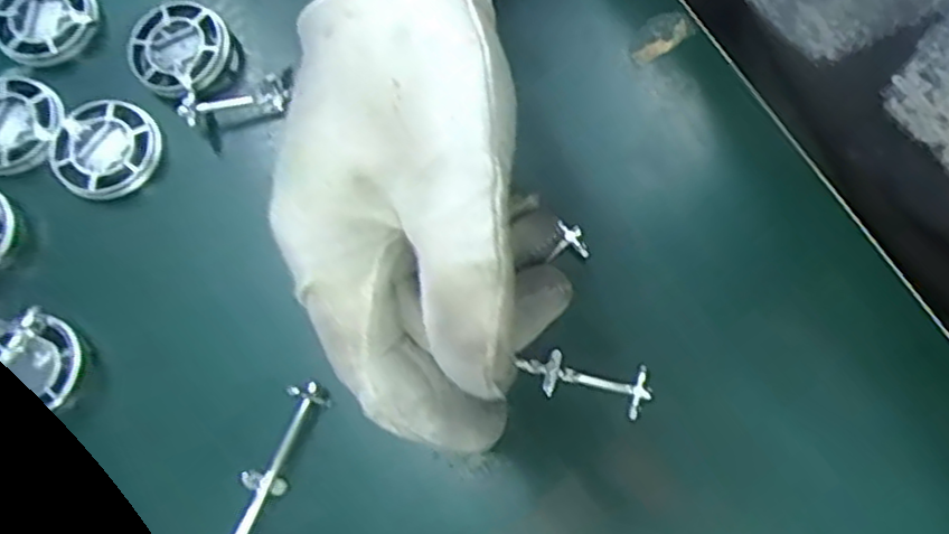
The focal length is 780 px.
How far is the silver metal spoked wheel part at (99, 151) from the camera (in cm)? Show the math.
Endpoints: (49, 151), (164, 151)
True size: about 4.5 cm
Size in pixels = 164 - 49 = 115 px
Depth = focal length * true size / size in pixels = 780 * 4.5 / 115 = 30.5 cm
